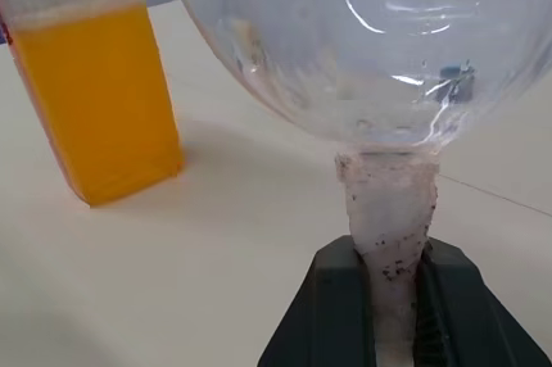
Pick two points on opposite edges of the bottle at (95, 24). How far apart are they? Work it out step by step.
Physical size ≈ 6.1 cm
Opposite edges: (14, 55), (145, 6)
Size in the image = √((145 - 14)² + (55 - 6)²) = 140 px
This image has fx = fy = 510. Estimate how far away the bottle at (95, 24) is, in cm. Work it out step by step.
Distance = focal length × physical size / size in the image = 510 × 6.1 / 140 = 22.2 cm
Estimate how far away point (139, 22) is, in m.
0.238
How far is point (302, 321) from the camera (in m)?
0.070
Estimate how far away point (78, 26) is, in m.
0.221
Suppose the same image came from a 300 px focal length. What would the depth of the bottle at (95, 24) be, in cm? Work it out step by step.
Distance = focal length × physical size / size in the image = 300 × 6.1 / 140 = 13.1 cm
